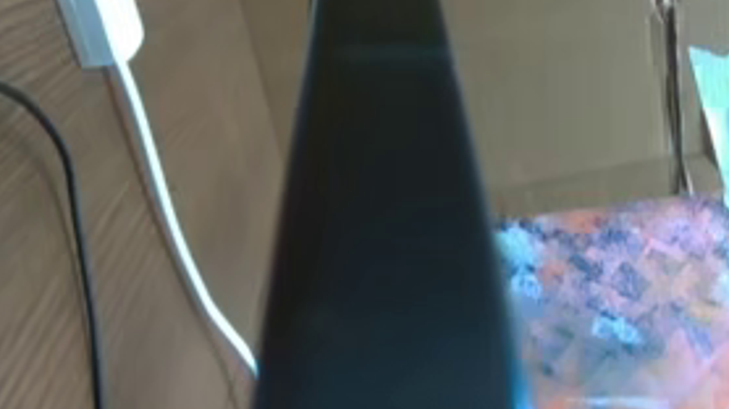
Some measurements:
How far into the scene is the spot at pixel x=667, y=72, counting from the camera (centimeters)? About 90.5 cm
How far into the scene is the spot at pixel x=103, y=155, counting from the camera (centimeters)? About 53.2 cm
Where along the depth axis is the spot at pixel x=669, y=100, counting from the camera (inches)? About 36.2 in
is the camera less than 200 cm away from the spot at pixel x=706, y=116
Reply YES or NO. YES
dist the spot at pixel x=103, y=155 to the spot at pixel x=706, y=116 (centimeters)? About 67.0 cm
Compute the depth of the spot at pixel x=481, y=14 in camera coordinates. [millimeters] About 888 mm
